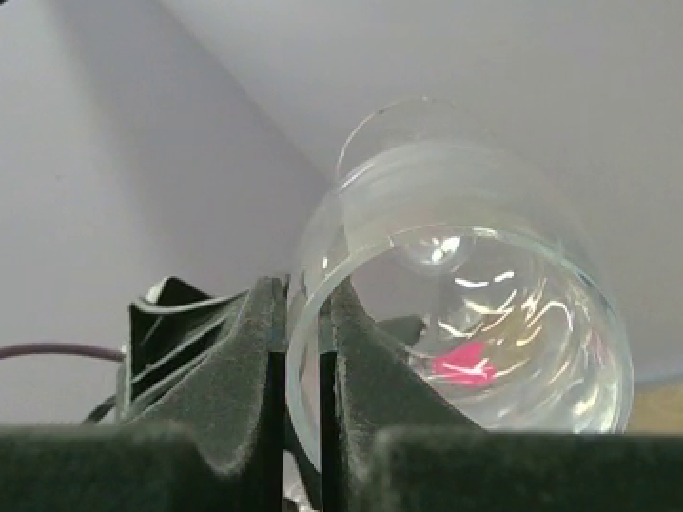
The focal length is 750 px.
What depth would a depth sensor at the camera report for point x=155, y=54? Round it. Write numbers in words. One hundred centimetres.
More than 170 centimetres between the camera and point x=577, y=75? No.
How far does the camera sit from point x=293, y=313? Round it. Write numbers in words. Twelve centimetres.
